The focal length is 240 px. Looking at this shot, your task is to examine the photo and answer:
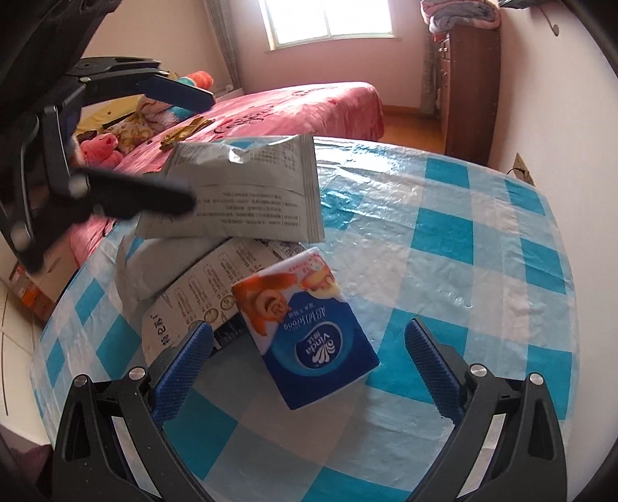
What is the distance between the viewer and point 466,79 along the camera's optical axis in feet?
2.71

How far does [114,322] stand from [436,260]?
1.003 feet

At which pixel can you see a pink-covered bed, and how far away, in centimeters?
(301, 104), 87.8 centimeters

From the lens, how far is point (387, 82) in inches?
73.59

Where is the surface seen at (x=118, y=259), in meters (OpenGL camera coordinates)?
(-0.174, -0.003, -0.163)

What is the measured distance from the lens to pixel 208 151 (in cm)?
15.6

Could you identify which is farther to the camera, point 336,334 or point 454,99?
point 454,99

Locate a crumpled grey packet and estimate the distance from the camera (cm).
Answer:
(251, 189), 15.1 cm

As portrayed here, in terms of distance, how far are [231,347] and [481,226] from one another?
23.7 centimetres

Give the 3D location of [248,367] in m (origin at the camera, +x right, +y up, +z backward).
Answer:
(-0.041, -0.073, -0.139)

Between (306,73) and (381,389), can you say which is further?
(306,73)

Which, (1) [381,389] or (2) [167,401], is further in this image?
(1) [381,389]

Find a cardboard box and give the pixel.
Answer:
(35, 286)

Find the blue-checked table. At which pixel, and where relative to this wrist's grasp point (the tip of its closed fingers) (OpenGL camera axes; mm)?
[444, 232], offset (117, 57, -57)

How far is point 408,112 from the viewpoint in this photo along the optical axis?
6.582ft

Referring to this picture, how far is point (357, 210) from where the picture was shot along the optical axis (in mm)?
219

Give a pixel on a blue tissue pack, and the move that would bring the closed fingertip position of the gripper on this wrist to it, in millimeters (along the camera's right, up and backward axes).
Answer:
(309, 332), offset (-2, -1, 17)

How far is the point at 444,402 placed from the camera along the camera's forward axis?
0.210 ft

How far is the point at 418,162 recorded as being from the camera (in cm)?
26.3

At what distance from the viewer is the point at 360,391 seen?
0.395 ft

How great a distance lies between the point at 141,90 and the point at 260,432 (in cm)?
23.2

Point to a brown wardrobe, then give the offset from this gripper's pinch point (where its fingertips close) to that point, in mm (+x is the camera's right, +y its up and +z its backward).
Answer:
[467, 89], offset (879, 972, -737)

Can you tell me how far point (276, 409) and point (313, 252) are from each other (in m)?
0.10
